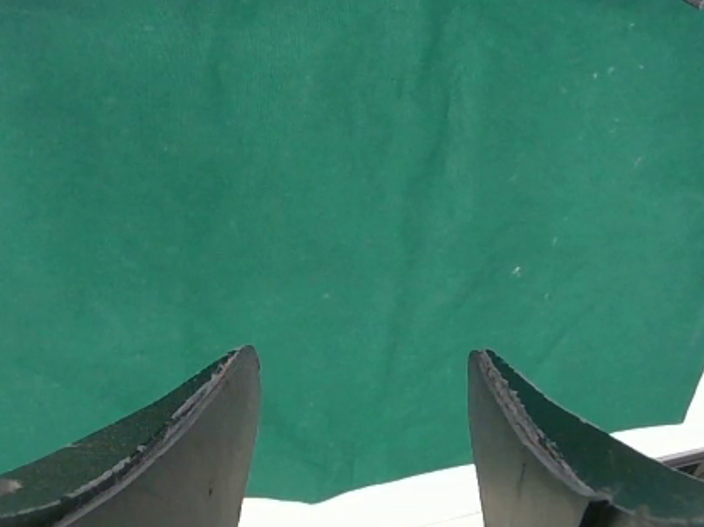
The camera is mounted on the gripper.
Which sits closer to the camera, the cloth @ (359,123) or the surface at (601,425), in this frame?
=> cloth @ (359,123)
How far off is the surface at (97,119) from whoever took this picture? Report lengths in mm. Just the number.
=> 266
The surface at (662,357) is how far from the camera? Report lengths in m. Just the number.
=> 0.500
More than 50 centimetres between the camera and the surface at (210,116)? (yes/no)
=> No
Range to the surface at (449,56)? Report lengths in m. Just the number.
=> 0.316
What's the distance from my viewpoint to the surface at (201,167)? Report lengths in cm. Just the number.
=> 29.1
